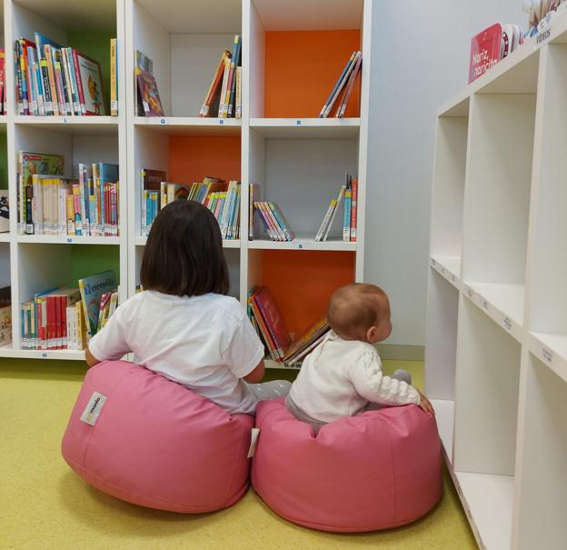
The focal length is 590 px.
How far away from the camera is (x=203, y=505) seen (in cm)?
166

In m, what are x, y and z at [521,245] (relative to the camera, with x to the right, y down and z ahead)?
(0.68, -0.08, 1.71)

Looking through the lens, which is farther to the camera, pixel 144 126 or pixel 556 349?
pixel 144 126

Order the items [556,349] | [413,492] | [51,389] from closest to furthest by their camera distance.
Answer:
1. [556,349]
2. [413,492]
3. [51,389]

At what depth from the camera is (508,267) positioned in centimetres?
171

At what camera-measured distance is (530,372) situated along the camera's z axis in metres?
1.15

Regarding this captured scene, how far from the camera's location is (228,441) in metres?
1.72

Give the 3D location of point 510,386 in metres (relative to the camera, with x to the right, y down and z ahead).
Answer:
(0.65, 0.32, 1.71)

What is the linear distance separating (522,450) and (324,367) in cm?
69

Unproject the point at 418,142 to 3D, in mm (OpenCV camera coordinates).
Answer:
(692, -680, 3041)

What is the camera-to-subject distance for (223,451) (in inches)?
67.1

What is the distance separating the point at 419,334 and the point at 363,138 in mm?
1200

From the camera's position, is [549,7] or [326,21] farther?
[326,21]

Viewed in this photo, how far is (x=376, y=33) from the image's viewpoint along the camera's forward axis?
9.82 ft

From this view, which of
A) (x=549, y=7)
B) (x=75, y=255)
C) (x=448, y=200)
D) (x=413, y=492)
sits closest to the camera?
(x=549, y=7)

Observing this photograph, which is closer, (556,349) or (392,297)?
(556,349)

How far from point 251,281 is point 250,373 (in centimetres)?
97

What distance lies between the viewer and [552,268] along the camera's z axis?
1.13m

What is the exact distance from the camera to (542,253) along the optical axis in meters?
1.12

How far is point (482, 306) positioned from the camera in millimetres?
1501

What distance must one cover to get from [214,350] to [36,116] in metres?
1.62

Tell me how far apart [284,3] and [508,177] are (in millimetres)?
1460

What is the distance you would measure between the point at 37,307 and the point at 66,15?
4.71ft
